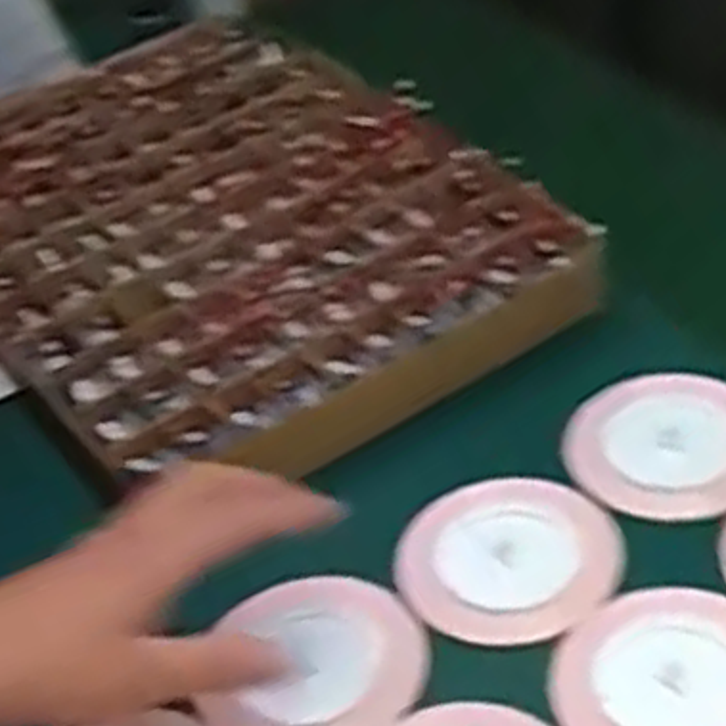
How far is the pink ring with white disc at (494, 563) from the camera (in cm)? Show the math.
Endpoints: (393, 563), (625, 563)
True size ≈ 10.9 cm
Size in the image = 625 − 393 = 232 px
Focal length ≈ 1330 px
Distance from the camera = focal length × true size / size in the image = 1330 × 10.9 / 232 = 62.5 cm
